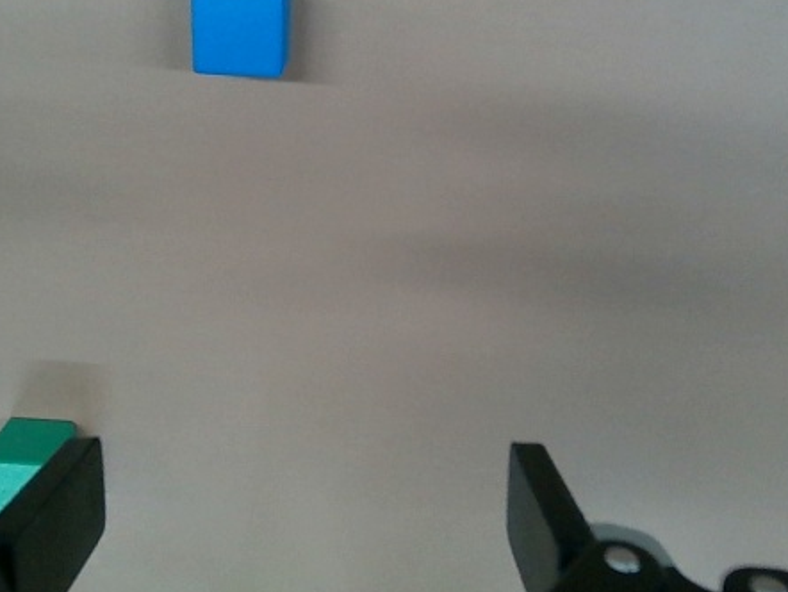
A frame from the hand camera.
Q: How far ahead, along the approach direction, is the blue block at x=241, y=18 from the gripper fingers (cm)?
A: Approximately 23.0 centimetres.
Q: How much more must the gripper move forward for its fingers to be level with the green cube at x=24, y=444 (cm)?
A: Approx. 32.3 centimetres.
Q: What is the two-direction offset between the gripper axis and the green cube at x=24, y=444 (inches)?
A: The in-plane displacement from the gripper axis to the green cube at x=24, y=444 amounts to 9.1 inches to the left and 6.0 inches down.
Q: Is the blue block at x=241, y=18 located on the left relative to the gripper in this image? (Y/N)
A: Y
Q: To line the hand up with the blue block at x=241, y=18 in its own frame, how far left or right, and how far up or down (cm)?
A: Go 5.1 centimetres to the left and 13.7 centimetres up.
